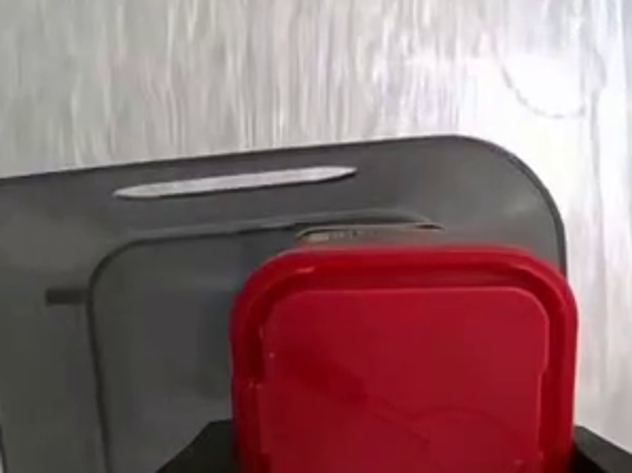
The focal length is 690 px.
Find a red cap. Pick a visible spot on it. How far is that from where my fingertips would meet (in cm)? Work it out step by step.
Where the fingertips would meet: at (402, 454), depth ≈ 10.9 cm
Red cap: at (406, 340), depth ≈ 9.0 cm
Ahead = object depth - fingertip depth = 9.0 - 10.9 = -1.9 cm
Right of the fingertips ≈ -0.1 cm
Down from the fingertips ≈ -1.8 cm
Distance = √(ahead² + right² + down²) = √((-1.9)² + (-0.1)² + (-1.8)²) = 2.6 cm
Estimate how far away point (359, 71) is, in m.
0.220
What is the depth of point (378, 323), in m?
0.089
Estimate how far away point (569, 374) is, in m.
0.091
